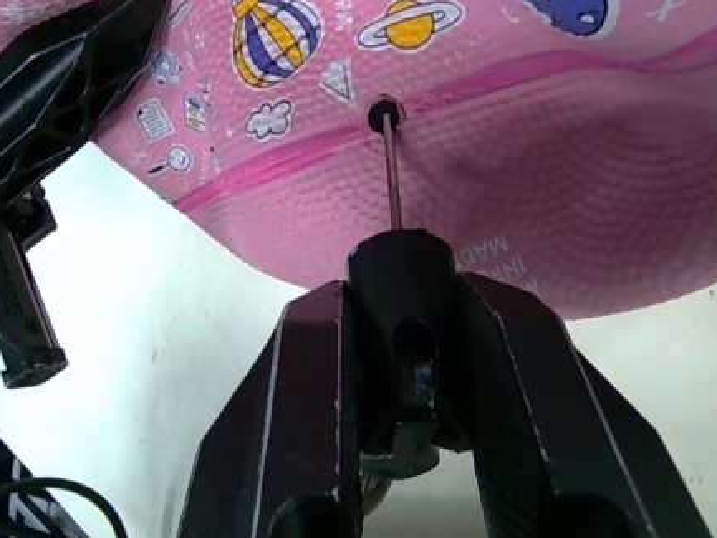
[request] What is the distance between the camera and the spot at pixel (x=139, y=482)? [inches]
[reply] About 14.6 inches from the camera.
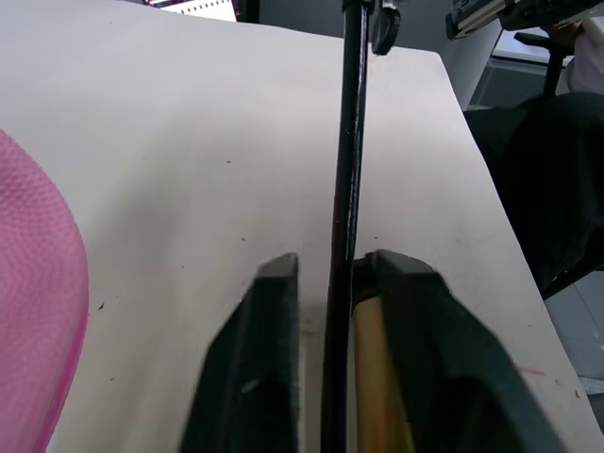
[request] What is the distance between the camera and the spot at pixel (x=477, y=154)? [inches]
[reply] About 12.1 inches from the camera.
